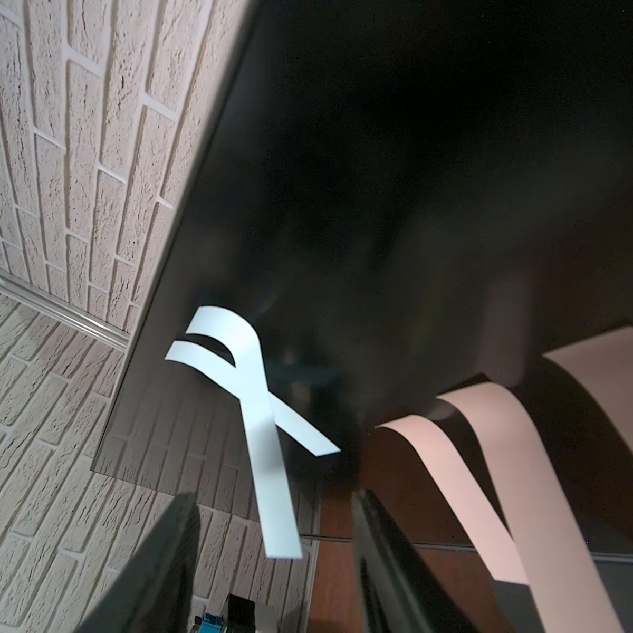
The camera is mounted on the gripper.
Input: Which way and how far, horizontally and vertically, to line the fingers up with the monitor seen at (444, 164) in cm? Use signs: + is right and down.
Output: (2.8, -8.2)
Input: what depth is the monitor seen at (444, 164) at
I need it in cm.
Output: 6.1
